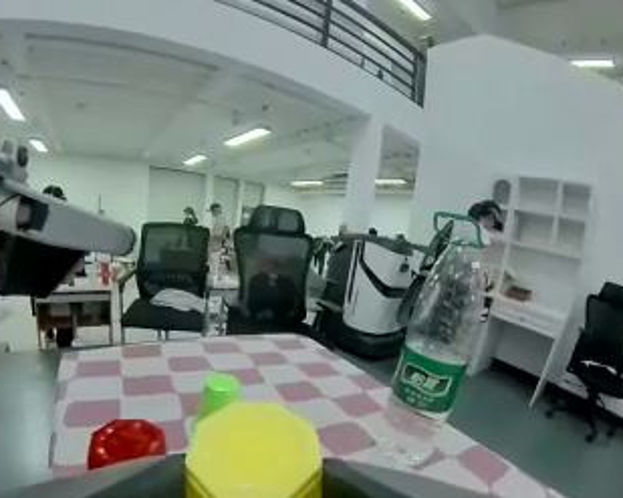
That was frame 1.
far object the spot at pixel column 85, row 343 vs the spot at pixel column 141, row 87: The spot at pixel column 141, row 87.
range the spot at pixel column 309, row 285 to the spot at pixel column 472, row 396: 1.69 m.
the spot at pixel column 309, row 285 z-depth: 2.80 m.
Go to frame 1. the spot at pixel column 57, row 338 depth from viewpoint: 2.00 m.
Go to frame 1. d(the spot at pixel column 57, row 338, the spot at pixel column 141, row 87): 2.95 m.
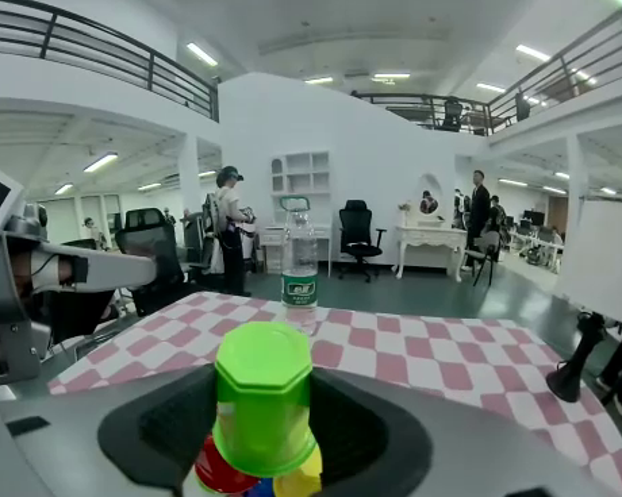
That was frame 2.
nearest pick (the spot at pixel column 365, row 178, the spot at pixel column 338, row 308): The spot at pixel column 338, row 308.
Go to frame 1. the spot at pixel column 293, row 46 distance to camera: 2.62 m.
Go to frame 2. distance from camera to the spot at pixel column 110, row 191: 3.91 m.
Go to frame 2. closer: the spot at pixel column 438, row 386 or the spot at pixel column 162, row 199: The spot at pixel column 438, row 386.
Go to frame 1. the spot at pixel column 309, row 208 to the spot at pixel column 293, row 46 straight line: 4.34 m.
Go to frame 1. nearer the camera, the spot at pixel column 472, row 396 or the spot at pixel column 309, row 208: The spot at pixel column 472, row 396.
